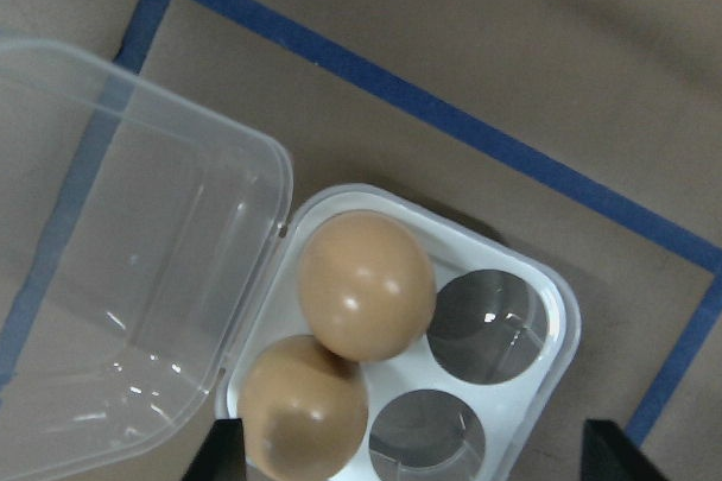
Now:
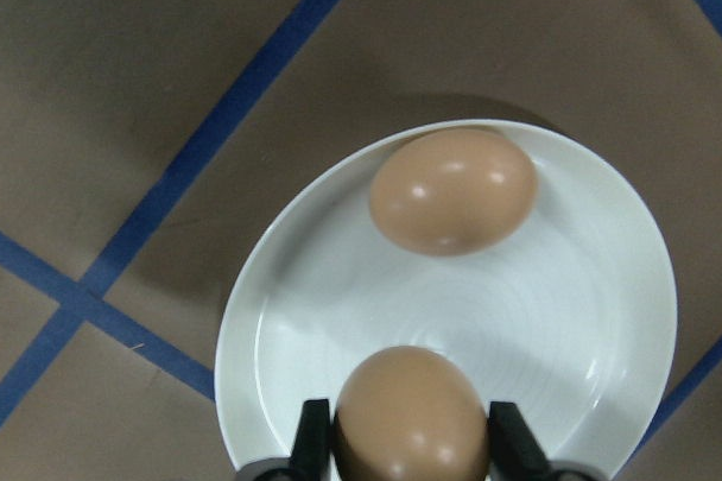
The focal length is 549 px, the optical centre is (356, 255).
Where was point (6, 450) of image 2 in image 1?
[673, 413]
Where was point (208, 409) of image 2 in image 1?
out of view
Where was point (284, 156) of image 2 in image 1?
out of view
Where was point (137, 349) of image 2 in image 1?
out of view
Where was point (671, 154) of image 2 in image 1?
out of view
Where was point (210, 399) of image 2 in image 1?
out of view
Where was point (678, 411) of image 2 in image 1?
out of view
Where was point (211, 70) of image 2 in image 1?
out of view
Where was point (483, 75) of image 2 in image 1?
out of view
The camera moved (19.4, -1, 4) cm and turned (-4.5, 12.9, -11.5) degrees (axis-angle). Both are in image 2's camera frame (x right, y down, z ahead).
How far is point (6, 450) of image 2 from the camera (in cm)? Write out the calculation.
In image 1: (673, 413)
Lens distortion: small
Without the rotation = (673, 413) rotated by (4.5, -12.9, 11.5) degrees = (492, 397)
Disparity in x = 492 - 6 = 486 px
Pixels from centre = 492 - 356 = 136 px
Depth = (focal length × move right - pixels from centre × move ahead) / disparity = (549 × 19.4 - 136 × 4) / 486 = (10650.6 - 544) / 486 = 10106.6 / 486 = 20.8 cm
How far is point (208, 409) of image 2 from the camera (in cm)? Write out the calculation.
In image 1: out of view, so can't triangulate
Depth ≈ 21.8 cm
